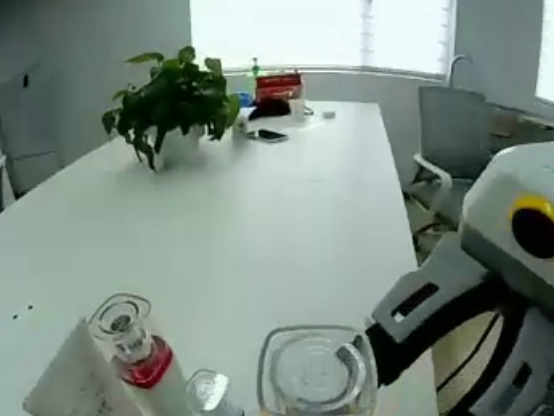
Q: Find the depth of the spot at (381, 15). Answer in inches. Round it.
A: 77 inches.
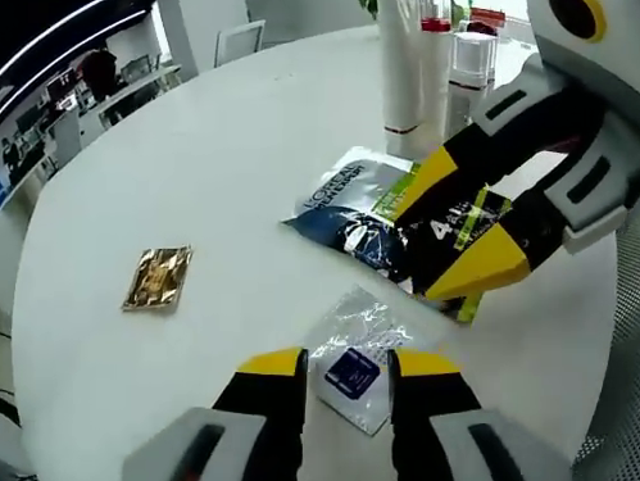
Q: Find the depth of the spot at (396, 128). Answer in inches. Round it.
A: 9 inches.
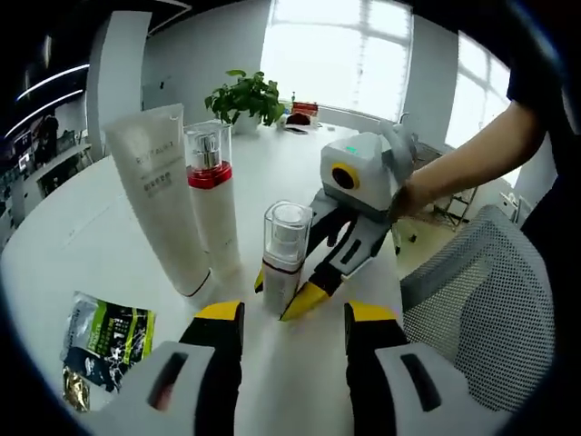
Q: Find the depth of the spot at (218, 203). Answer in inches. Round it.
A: 6 inches.
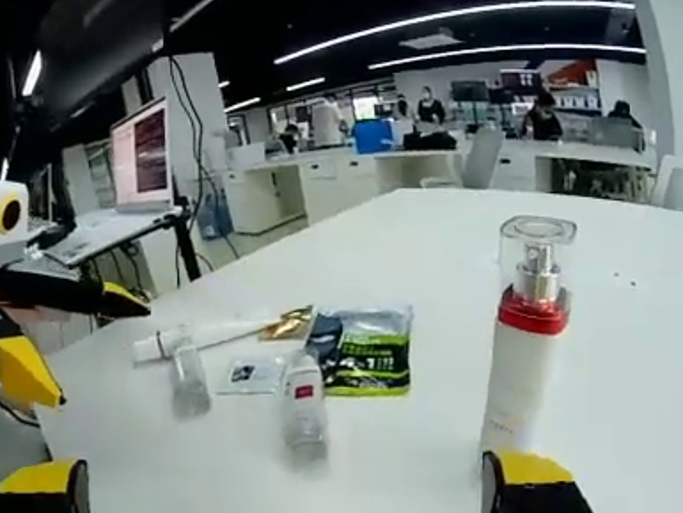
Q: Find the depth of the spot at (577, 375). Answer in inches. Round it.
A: 11 inches.
